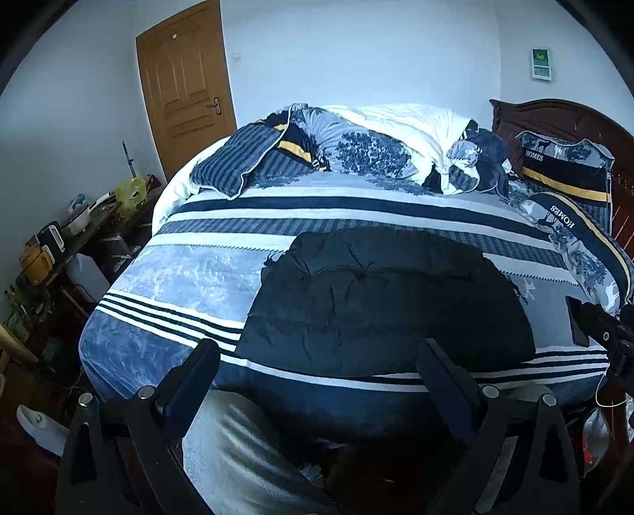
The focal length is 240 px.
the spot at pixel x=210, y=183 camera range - 979 millimeters
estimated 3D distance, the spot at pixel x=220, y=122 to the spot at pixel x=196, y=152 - 423 millimeters
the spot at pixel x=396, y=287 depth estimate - 409 millimeters
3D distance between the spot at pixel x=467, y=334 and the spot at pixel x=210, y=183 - 1094 millimeters
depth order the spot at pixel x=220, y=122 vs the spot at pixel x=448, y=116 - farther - The spot at pixel x=220, y=122
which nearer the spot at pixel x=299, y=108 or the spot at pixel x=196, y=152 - The spot at pixel x=299, y=108
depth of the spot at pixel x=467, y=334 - 359 millimeters
